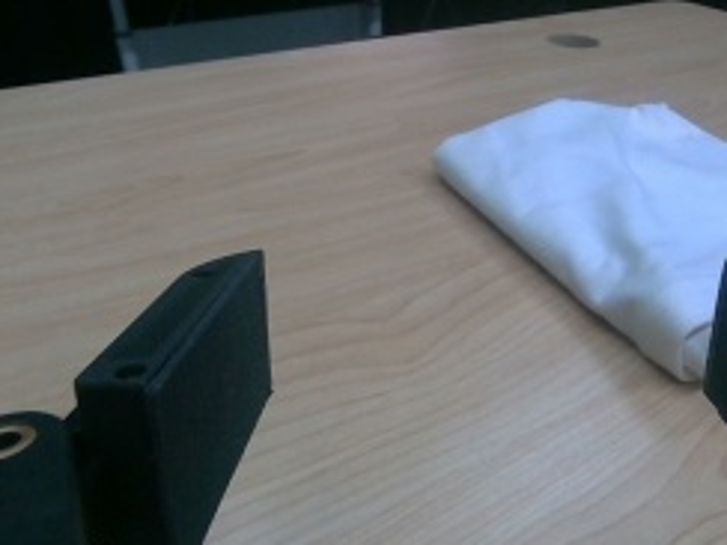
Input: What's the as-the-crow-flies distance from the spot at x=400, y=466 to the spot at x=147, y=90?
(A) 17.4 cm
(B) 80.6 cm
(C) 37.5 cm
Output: (C)
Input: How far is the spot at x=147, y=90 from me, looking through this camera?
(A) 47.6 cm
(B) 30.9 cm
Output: (A)
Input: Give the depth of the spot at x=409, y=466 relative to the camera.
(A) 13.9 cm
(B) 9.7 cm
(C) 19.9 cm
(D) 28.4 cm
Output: (C)
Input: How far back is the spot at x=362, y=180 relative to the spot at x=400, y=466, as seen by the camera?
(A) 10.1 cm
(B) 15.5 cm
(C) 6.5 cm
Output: (B)
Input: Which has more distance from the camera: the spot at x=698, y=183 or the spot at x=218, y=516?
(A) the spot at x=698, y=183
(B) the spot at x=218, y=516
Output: (A)
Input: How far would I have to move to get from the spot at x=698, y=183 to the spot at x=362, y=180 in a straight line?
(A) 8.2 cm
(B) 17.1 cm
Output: (B)
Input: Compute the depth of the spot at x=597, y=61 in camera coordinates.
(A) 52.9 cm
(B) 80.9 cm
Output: (A)
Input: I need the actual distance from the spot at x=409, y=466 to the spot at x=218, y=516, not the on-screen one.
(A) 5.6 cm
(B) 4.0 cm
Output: (A)
